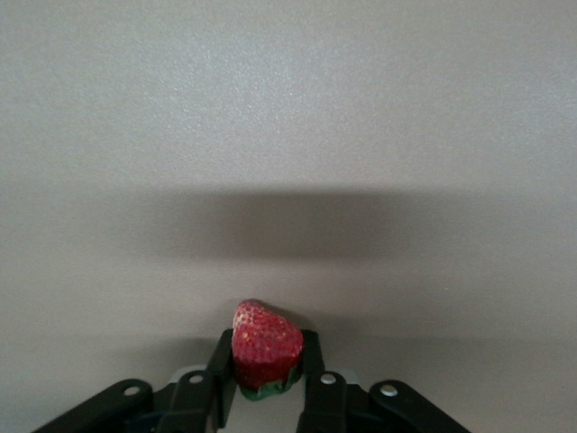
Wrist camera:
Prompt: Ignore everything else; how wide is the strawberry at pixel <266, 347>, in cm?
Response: 2.8 cm

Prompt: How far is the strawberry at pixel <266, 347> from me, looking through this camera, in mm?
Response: 132 mm

